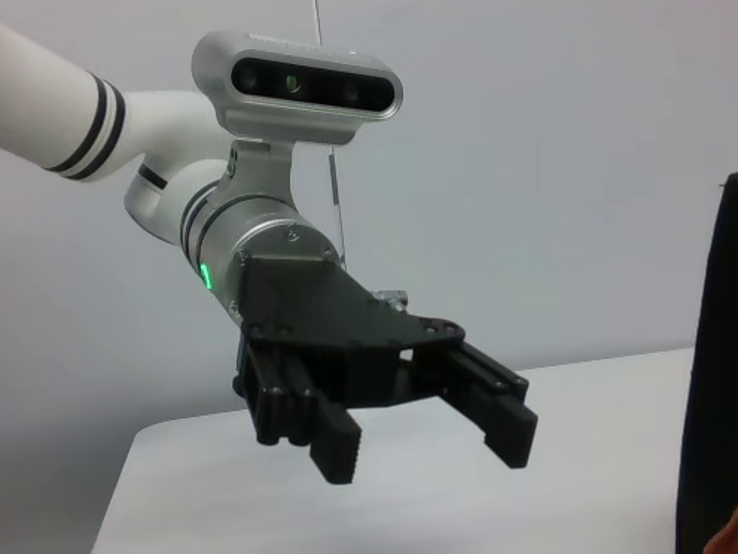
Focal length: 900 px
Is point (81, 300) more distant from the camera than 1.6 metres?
no
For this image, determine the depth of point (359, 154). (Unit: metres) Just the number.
0.785
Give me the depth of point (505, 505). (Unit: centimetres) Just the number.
55.3
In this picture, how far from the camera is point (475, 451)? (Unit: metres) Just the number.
0.641
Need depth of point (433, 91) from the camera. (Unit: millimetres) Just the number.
783
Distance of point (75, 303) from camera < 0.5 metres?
no
